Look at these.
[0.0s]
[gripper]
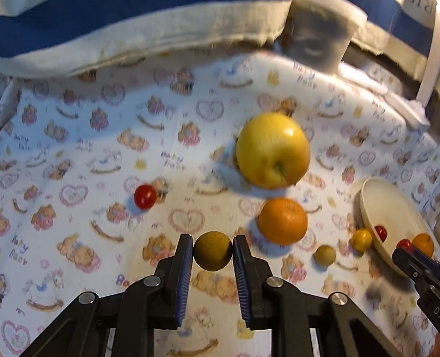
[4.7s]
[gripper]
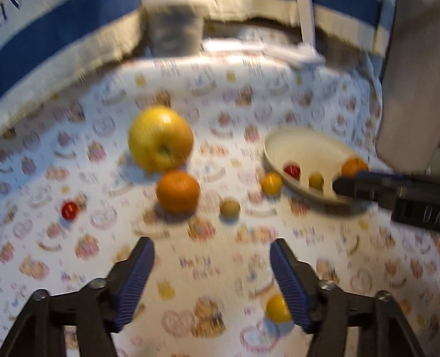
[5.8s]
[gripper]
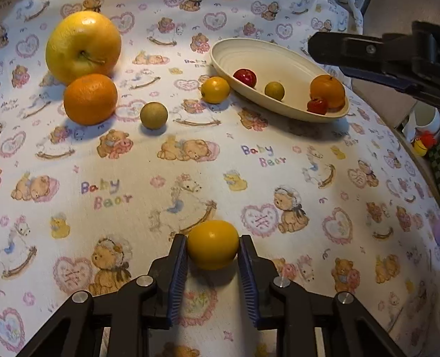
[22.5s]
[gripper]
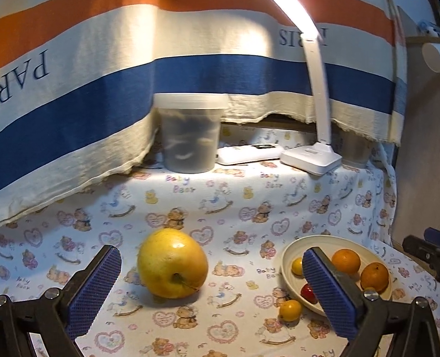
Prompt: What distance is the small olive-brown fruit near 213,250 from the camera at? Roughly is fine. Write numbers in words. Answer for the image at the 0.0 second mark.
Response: One hundred eleven millimetres

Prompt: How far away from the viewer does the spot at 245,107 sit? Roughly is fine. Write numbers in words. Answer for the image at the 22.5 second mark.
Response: Three hundred twenty-six millimetres

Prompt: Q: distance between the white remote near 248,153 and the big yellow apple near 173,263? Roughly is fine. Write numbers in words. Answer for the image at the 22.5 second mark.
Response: Two hundred nine millimetres

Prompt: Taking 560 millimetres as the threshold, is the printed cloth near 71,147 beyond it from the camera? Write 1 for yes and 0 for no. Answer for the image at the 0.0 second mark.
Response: 0

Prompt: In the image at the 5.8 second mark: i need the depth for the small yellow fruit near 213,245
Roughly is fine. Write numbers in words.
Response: One hundred five millimetres

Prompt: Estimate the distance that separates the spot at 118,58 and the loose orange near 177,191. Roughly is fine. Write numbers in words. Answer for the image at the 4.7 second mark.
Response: One hundred eighty-seven millimetres

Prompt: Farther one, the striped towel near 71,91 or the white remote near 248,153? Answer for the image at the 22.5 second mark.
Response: The white remote

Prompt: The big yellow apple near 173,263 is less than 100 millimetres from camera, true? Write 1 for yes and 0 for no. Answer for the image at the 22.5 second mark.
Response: 0

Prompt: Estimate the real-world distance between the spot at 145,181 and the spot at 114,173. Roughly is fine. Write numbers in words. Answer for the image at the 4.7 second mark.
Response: Fifty-five millimetres

